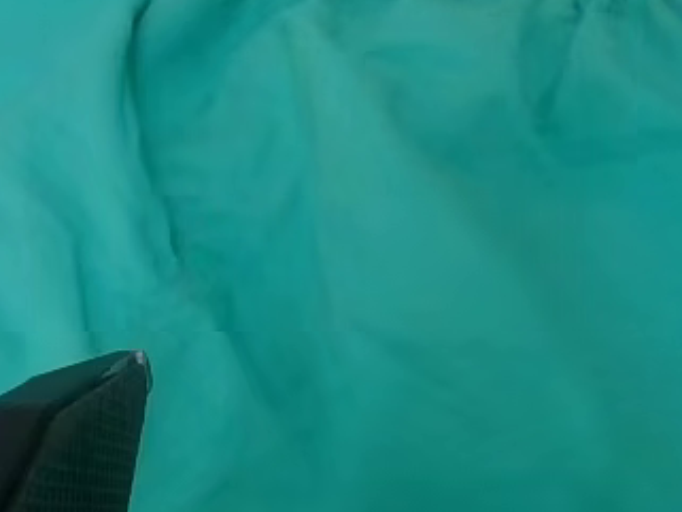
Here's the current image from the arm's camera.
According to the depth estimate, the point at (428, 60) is 24 cm from the camera.
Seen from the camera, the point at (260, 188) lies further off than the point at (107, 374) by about 14 cm.
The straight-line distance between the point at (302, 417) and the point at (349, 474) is 2 cm.
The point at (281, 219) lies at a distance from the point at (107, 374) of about 14 cm.
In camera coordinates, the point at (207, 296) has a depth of 22 cm.
